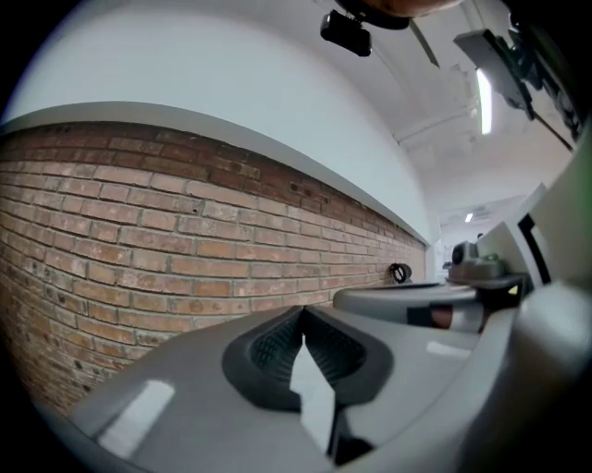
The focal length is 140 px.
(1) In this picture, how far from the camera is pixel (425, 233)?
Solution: 169.5 centimeters
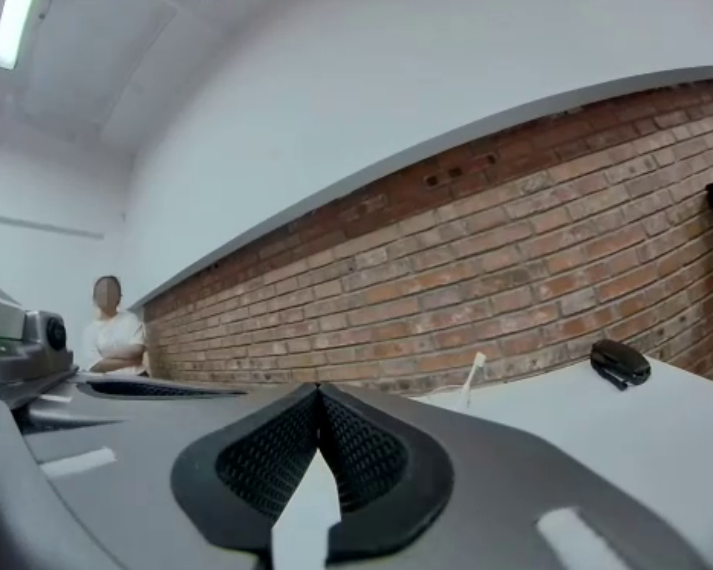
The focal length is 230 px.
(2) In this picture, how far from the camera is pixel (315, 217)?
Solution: 82.3 centimeters
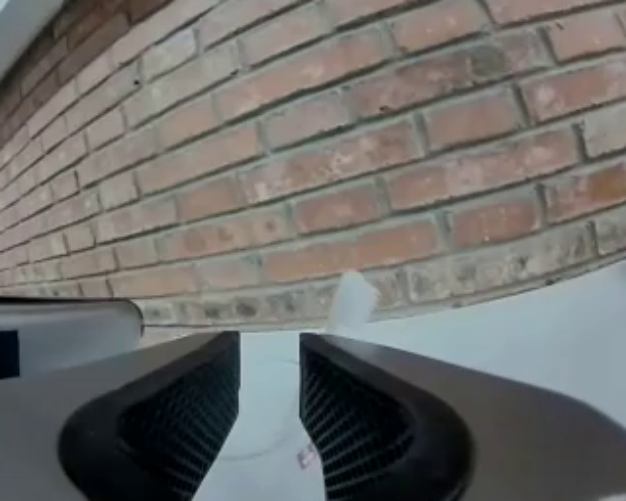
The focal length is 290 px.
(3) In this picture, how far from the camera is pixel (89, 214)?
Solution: 47.4 centimeters
